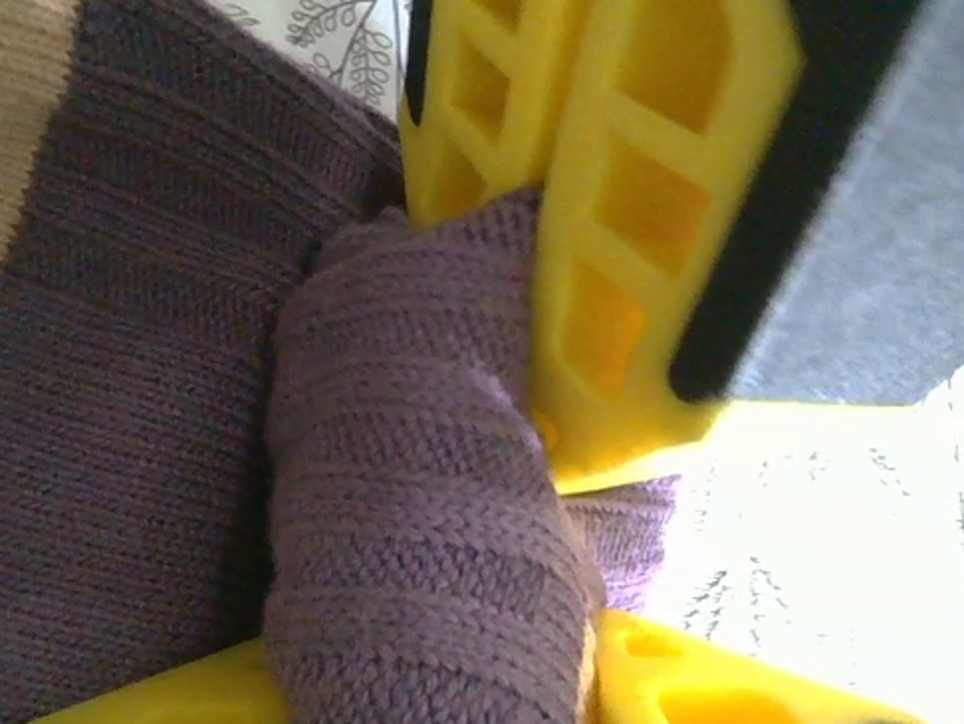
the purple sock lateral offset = 0.004 meters to the left
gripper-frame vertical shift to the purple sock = 0.030 meters up
